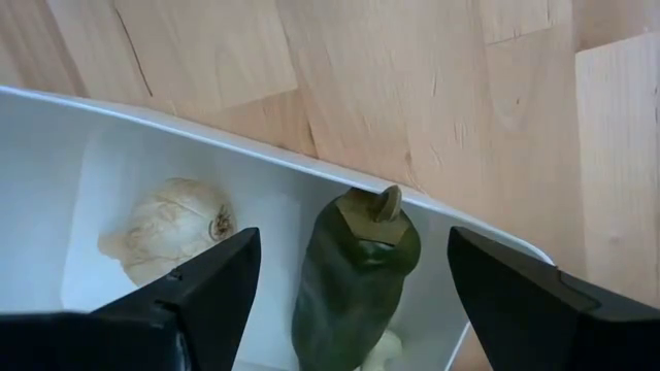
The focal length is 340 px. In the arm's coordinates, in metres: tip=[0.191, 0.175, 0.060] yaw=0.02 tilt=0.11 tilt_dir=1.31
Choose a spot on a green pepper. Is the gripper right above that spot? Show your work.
Green pepper: at (355, 273)
Spot straight below the gripper: (362, 243)
Offset right in the picture ≈ -0.001 m
Offset up in the picture ≈ -0.012 m
Picture right, in the arm's axes = (cos(yaw), sin(yaw)) = (cos(0.02), sin(0.02)) = (1.000, 0.020)
Picture up, in the arm's axes = (-sin(yaw), cos(yaw)) = (-0.020, 1.000)
Move = offset right × picture right + offset up × picture up = -0.001 × (1.000, 0.020) + (-0.012) × (-0.020, 1.000) = (-0.001, -0.012) m
New position = tip + move = (0.191, 0.175) + (-0.001, -0.012) = (0.190, 0.163) m
Distance to move = √((-0.001)² + (-0.012)²) = 0.012 m
Lined up (within 0.02 m)? 0.012 < 0.02, so yes
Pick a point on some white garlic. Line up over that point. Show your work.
White garlic: at (169, 232)
Spot straight below the gripper: (362, 243)
Offset right in the picture ≈ -0.068 m
Offset up in the picture ≈ -0.001 m
Picture right, in the arm's axes = (cos(yaw), sin(yaw)) = (cos(0.02), sin(0.02)) = (1.000, 0.020)
Picture up, in the arm's axes = (-sin(yaw), cos(yaw)) = (-0.020, 1.000)
Move = offset right × picture right + offset up × picture up = -0.068 × (1.000, 0.020) + (-0.001) × (-0.020, 1.000) = (-0.068, -0.002) m
New position = tip + move = (0.191, 0.175) + (-0.068, -0.002) = (0.123, 0.173) m
Distance to move = √((-0.068)² + (-0.002)²) = 0.068 m
Lined up before moving (within 0.02 m)? 0.068 ≥ 0.02, so no
